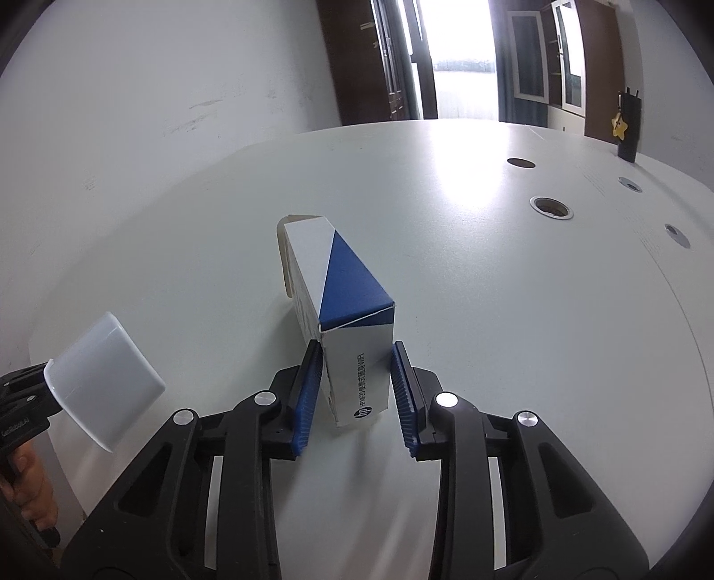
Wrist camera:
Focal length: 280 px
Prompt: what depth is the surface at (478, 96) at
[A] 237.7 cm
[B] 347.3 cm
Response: [A]

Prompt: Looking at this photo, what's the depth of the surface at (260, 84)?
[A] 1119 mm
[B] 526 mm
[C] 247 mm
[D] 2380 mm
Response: [A]

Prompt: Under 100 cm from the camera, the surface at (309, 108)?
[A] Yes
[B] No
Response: [B]

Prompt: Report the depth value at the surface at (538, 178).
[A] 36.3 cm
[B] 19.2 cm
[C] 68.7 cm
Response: [A]

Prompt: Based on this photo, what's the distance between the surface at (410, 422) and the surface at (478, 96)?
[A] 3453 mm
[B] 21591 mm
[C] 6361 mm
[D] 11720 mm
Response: [A]

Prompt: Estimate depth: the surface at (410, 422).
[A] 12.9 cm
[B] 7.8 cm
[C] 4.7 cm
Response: [B]

